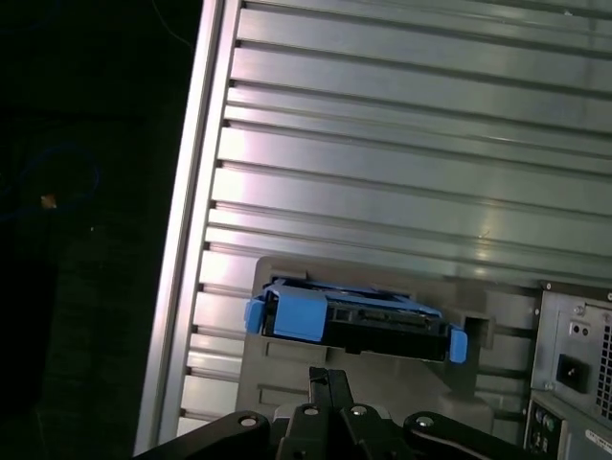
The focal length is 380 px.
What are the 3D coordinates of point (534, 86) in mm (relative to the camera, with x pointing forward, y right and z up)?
(367, 223, 139)

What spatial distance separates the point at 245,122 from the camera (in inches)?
14.43

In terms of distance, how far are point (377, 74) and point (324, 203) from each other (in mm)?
136

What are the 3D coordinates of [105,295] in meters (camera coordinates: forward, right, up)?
(1.161, -0.619, -0.203)

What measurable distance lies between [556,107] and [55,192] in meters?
1.306

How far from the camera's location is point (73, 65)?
119.0 cm

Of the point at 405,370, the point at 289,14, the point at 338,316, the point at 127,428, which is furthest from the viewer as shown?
the point at 127,428

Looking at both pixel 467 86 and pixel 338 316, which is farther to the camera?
pixel 467 86

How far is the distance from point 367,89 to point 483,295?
0.225 meters

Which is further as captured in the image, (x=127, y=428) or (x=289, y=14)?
(x=127, y=428)

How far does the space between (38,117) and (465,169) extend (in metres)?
1.319

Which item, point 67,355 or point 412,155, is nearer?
point 412,155

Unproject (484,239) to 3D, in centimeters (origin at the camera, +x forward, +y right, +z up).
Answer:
(36.0, 17.0, -0.9)

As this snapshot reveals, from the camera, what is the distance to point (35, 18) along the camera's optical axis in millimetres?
1195

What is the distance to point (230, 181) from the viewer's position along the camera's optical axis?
0.363 meters

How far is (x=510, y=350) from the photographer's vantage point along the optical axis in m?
0.355

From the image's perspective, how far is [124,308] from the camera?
45.68 inches

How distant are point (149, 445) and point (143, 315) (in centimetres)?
88.7

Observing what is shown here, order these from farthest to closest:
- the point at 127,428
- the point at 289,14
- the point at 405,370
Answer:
the point at 127,428, the point at 289,14, the point at 405,370

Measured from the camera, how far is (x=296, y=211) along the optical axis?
14.24 inches

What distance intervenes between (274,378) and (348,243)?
0.464 feet

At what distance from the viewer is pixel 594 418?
0.284 meters

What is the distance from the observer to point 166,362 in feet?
1.182
